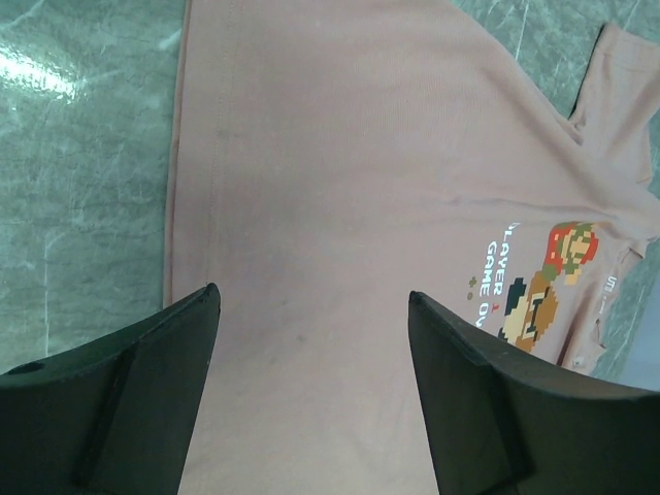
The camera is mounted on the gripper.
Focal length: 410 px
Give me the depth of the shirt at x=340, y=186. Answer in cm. 27.3 centimeters.
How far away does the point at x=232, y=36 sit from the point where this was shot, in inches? 8.4 inches.
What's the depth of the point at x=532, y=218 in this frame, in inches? I'd say 16.1 inches.
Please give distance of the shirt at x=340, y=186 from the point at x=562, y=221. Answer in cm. They're about 30.5 centimeters apart.
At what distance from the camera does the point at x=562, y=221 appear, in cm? Approximately 44.5 centimeters.
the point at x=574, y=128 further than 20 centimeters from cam yes
